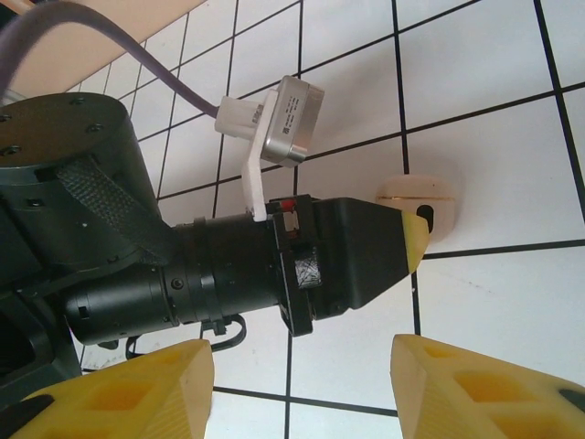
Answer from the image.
Is the spot at pixel [316, 226] or is the case at [416, 190] the farther one from the camera? Reply in plain English. -> Checking the spot at pixel [316, 226] against the case at [416, 190], the farther from the camera turns out to be the case at [416, 190].
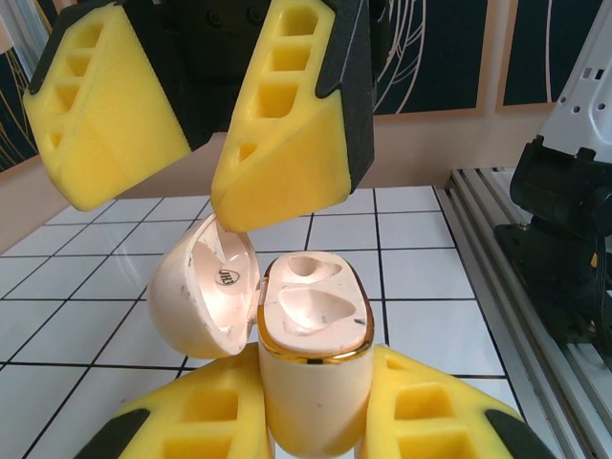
Is the metal rail at [497, 220] or is the spot at pixel [461, 124] the farther one from the camera? Reply in plain English. -> Checking the metal rail at [497, 220] against the spot at pixel [461, 124], the farther from the camera turns out to be the spot at pixel [461, 124].
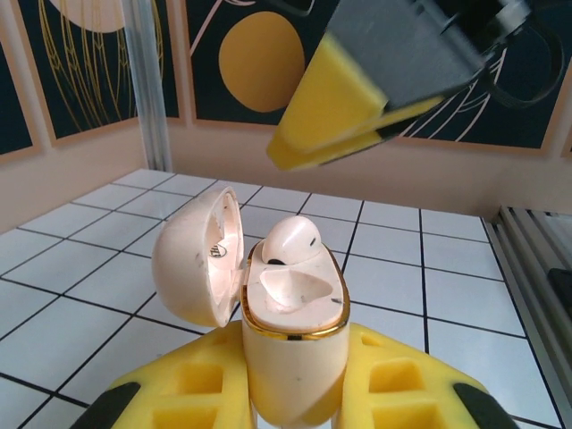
Is the lid at [192, 259] or is the wireless bluetooth earbuds at [290, 239] the farther one from the camera? Reply in plain English. -> Checking the lid at [192, 259] against the wireless bluetooth earbuds at [290, 239], the farther from the camera turns out to be the wireless bluetooth earbuds.
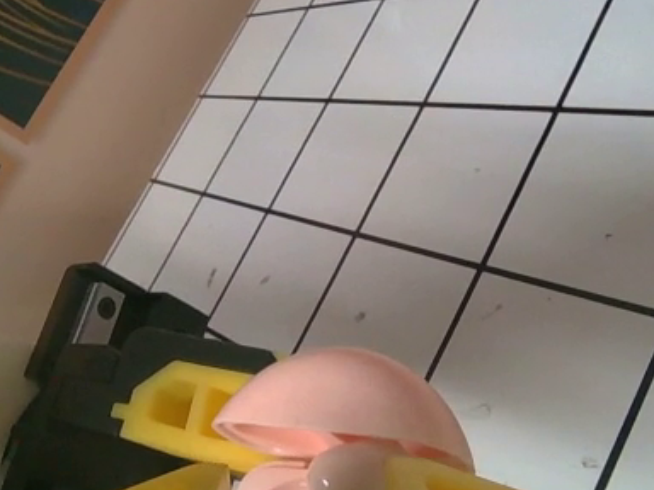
Is the spot at pixel [327, 370] or is the spot at pixel [24, 109] the farther one from the camera? Reply in plain English. -> Checking the spot at pixel [327, 370] against the spot at pixel [24, 109], the farther from the camera turns out to be the spot at pixel [24, 109].
